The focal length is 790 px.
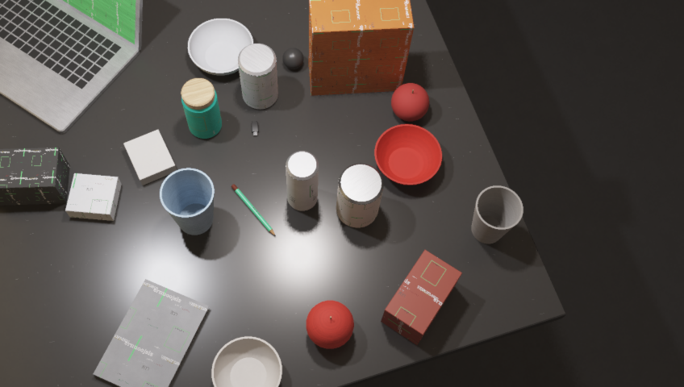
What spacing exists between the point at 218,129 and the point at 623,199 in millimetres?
1423

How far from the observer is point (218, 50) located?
4.936 ft

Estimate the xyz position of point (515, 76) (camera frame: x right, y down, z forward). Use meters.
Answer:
(0.553, -0.373, 2.521)

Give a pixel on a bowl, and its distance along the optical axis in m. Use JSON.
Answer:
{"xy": [218, 45], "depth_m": 1.509}

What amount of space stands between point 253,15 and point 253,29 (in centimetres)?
3.2

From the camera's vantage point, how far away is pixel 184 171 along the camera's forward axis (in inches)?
50.57

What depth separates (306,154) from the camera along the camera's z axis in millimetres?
1277

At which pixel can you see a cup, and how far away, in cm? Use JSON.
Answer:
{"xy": [189, 200], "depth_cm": 136.1}

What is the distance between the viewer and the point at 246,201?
1.376m

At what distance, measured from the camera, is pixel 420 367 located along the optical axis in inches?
83.82

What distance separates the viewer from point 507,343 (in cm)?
216.7

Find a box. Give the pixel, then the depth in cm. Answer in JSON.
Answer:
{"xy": [420, 297], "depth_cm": 125.4}

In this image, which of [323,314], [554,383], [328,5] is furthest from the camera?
[554,383]

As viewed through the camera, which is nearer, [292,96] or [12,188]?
[12,188]

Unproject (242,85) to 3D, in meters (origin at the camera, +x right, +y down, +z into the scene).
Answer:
(-0.178, -0.192, 1.413)

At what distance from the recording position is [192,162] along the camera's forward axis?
1411 millimetres

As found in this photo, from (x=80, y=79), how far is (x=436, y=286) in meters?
0.751

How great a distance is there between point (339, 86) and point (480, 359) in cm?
101.8

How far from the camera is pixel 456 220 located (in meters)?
1.387

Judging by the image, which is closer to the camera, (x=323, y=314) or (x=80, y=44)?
(x=323, y=314)
